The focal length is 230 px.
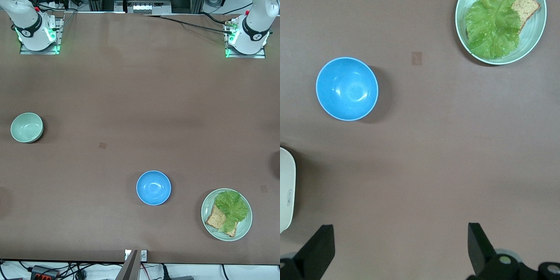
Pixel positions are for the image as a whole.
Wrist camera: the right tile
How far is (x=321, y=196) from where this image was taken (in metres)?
0.58

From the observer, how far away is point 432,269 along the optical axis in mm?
626

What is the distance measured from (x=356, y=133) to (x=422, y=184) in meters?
0.21

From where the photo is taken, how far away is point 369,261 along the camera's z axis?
0.62 meters

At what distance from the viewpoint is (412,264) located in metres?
0.62

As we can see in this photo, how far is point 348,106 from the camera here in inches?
20.66

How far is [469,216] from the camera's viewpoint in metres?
0.60

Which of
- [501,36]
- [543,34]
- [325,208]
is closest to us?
[501,36]

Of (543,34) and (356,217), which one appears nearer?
(543,34)

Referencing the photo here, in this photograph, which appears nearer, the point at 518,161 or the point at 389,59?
the point at 389,59

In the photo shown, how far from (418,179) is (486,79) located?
0.29m

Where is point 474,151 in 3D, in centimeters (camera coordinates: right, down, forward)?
(13.6, 2.9, 56.7)

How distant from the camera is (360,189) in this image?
580mm

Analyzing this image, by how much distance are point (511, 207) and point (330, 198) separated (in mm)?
477

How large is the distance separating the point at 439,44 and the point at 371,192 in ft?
1.31

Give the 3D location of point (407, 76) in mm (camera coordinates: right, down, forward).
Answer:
(-30, -150, 532)

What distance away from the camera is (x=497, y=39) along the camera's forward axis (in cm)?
48.5
